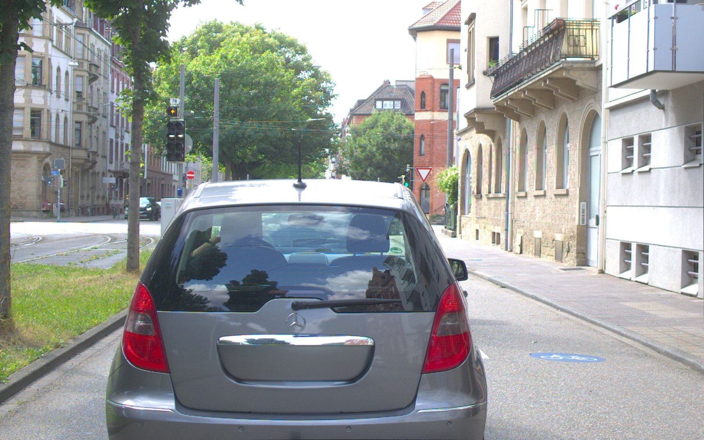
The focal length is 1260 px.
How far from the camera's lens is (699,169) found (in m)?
20.8

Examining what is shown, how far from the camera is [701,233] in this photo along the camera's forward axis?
2052cm

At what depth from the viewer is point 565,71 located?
28.5m

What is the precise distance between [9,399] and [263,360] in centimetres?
429

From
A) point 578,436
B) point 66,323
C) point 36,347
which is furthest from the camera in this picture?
point 66,323

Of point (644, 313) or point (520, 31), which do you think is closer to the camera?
point (644, 313)

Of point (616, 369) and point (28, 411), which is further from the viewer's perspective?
point (616, 369)

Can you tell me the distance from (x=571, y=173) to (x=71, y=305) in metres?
18.8

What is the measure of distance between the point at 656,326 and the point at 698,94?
6289mm

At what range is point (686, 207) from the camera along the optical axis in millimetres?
21353

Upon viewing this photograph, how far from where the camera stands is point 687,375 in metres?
11.6

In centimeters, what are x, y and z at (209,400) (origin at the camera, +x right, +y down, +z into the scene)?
(-61, 80, 547)

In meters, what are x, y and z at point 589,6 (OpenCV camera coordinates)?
(5.69, -4.93, 29.82)

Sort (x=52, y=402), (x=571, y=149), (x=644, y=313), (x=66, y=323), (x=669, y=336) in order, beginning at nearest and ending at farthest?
(x=52, y=402), (x=66, y=323), (x=669, y=336), (x=644, y=313), (x=571, y=149)

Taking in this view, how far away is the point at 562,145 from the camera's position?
33.0 metres

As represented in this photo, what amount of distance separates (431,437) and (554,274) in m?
22.2

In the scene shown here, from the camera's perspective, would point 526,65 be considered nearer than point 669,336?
No

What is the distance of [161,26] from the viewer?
72.2 feet

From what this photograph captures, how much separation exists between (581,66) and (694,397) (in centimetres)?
1796

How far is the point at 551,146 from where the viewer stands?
35185mm

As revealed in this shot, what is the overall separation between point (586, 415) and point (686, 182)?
1320cm

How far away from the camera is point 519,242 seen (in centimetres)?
3904

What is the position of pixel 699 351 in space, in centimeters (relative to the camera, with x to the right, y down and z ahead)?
(367, 142, 1322)
